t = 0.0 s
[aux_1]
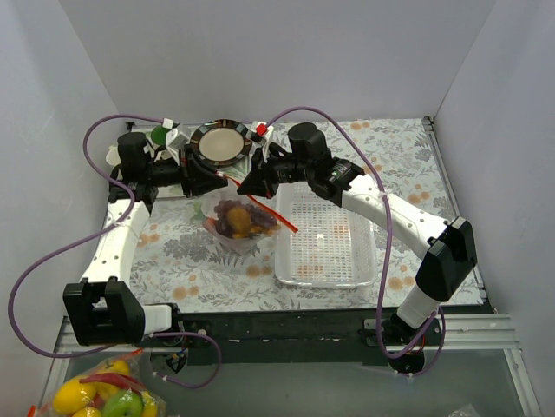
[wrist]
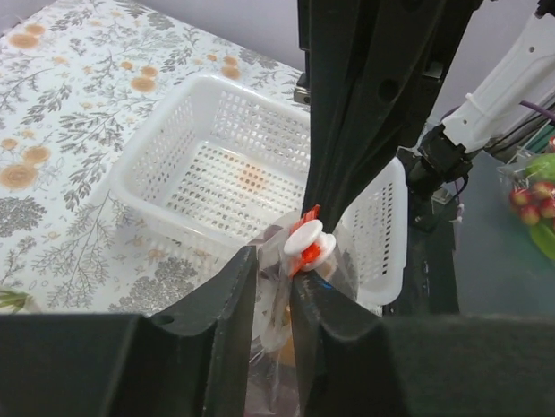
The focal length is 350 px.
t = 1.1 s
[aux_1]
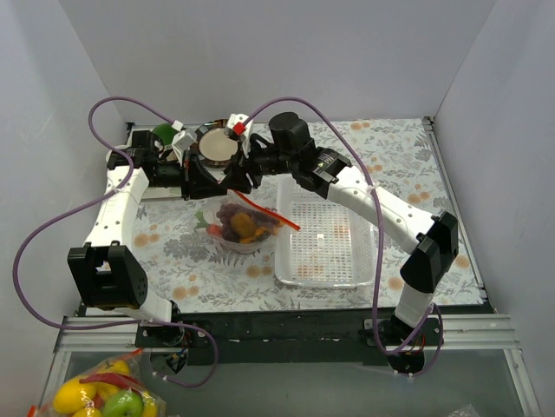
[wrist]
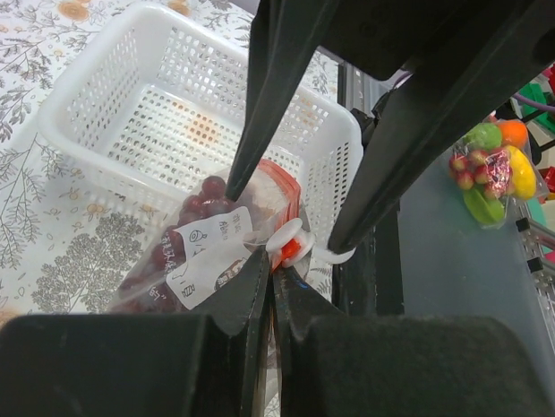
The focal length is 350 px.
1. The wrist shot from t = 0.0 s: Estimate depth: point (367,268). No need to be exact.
464 millimetres.
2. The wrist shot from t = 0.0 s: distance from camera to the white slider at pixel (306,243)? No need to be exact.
133 millimetres.
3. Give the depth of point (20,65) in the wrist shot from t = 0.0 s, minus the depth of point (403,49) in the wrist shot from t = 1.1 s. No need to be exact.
416 millimetres.
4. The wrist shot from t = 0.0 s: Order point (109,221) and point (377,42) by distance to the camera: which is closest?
Point (377,42).
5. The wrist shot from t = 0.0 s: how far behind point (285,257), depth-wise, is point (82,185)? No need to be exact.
326 millimetres.
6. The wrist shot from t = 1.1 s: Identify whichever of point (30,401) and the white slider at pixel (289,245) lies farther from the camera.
The white slider at pixel (289,245).
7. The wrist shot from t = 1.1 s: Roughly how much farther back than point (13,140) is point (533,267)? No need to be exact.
379 millimetres.
